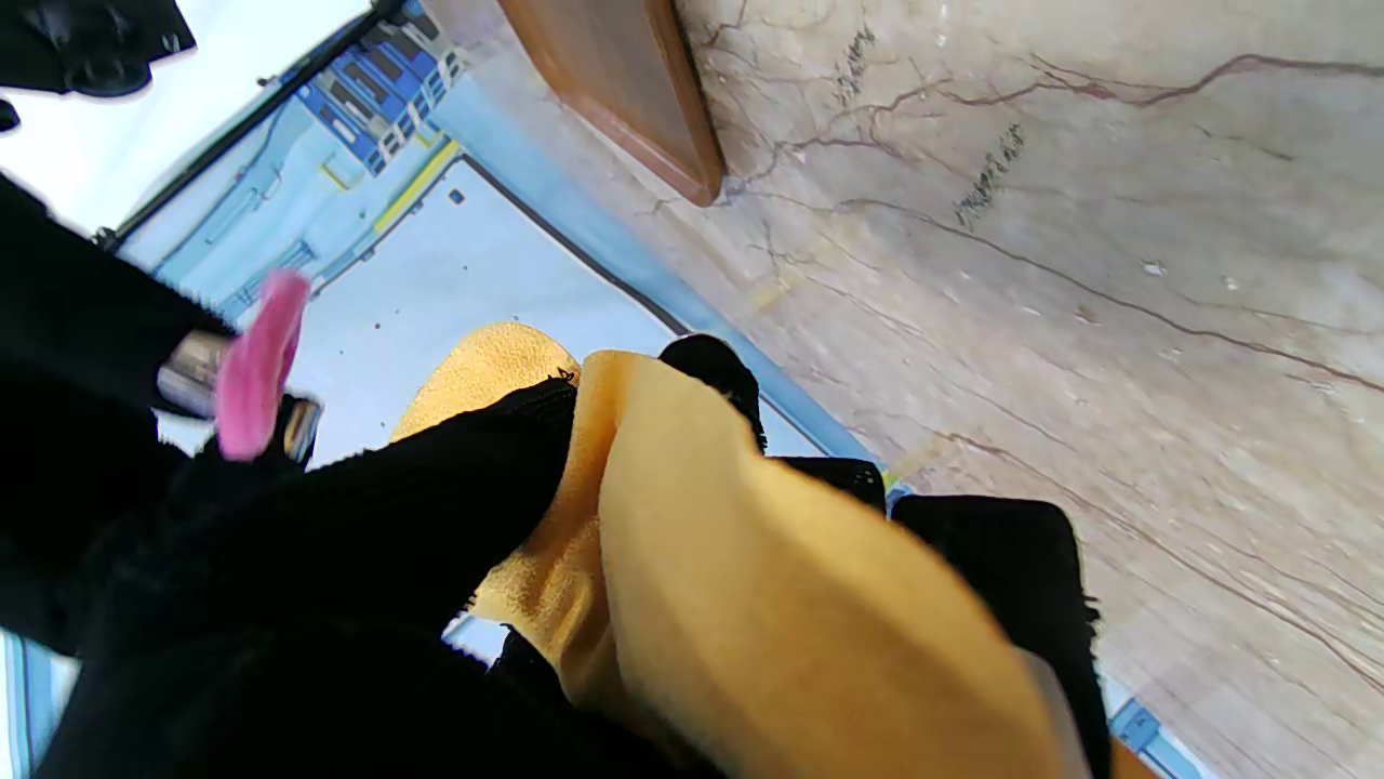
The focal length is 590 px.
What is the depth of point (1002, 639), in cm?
6.6
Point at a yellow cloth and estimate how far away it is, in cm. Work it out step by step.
Location: (742, 618)
Edge pixels: (553, 504), (1053, 736)
Size in pixels = √((1053 − 553)² + (736 − 504)²) = 551 px
Real size ≈ 6.4 cm
Depth = focal length × real size / size in pixels = 590 × 6.4 / 551 = 6.9 cm
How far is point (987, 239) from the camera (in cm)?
18.8
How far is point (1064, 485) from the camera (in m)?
0.258
